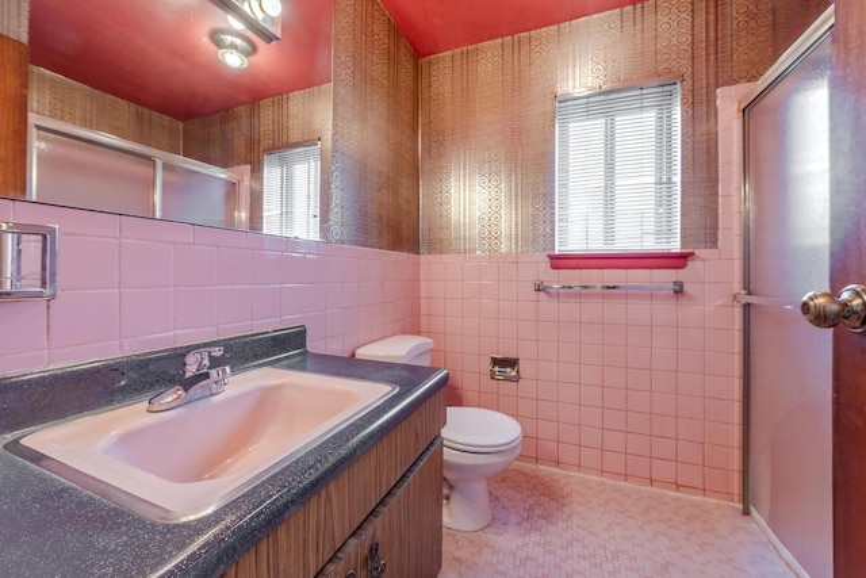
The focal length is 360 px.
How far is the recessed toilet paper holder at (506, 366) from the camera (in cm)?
197.8
